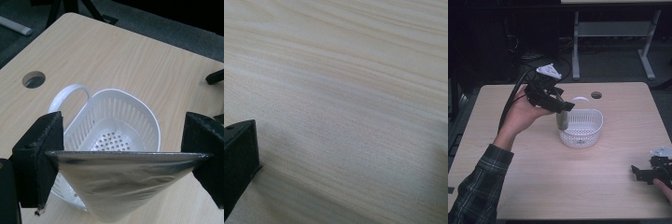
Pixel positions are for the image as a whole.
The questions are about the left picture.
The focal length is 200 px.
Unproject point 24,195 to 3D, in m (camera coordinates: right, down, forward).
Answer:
(-0.031, 0.030, 0.070)

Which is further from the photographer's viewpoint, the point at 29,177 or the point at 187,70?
the point at 187,70

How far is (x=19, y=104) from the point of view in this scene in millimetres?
392

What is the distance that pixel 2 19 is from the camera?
1.501 metres

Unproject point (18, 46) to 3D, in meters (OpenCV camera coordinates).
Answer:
(-0.668, -0.468, 1.414)

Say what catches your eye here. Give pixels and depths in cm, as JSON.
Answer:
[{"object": "silvery foil pouch", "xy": [117, 184], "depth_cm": 8.3}]

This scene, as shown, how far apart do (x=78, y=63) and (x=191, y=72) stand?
0.828 ft

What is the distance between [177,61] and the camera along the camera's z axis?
1.546 feet

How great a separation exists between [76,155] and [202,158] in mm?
47

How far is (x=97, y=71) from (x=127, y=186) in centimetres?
38.2

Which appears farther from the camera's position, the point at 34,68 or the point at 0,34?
the point at 0,34

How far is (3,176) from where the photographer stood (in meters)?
0.061

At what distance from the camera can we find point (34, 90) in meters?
0.413

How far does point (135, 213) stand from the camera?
29.6cm

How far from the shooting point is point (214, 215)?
30.0 cm

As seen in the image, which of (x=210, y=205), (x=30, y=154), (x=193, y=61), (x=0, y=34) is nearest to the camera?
(x=30, y=154)

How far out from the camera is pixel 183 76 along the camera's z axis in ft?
1.468

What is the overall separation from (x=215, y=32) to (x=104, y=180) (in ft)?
4.745
